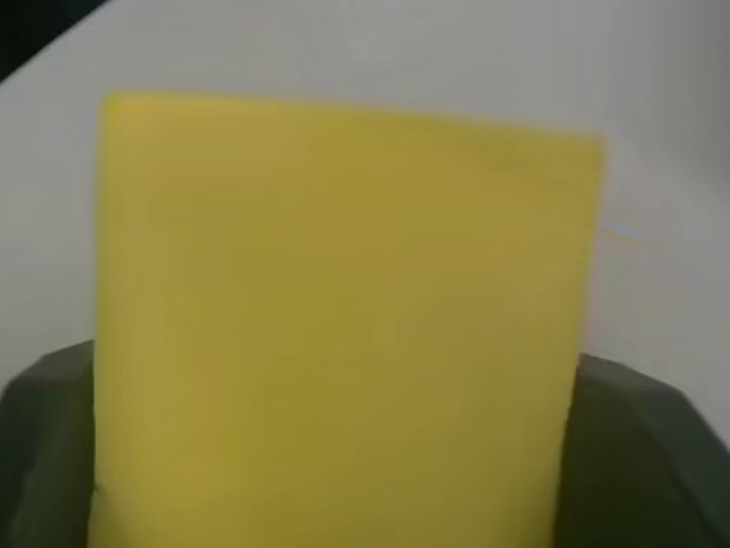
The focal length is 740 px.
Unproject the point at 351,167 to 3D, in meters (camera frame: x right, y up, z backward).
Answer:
(-0.002, 0.011, -0.077)

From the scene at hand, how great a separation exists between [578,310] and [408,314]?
0.71 inches

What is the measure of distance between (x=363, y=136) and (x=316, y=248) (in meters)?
0.01

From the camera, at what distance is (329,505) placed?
0.07 meters

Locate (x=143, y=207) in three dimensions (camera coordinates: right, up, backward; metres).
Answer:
(-0.022, 0.007, -0.073)

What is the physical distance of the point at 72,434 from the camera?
0.07 metres

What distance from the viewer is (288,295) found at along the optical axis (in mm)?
74

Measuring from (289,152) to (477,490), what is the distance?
0.04m

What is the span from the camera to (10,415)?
0.219ft

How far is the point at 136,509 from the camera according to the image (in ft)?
0.23

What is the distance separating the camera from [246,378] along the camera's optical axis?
7.3cm

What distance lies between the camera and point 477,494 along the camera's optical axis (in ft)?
0.24

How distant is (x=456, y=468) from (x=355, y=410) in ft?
0.04

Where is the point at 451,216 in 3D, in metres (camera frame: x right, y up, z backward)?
(0.008, 0.006, -0.077)

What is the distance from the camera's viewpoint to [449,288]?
7.6 centimetres

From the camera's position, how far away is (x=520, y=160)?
78 mm

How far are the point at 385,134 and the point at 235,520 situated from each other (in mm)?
42
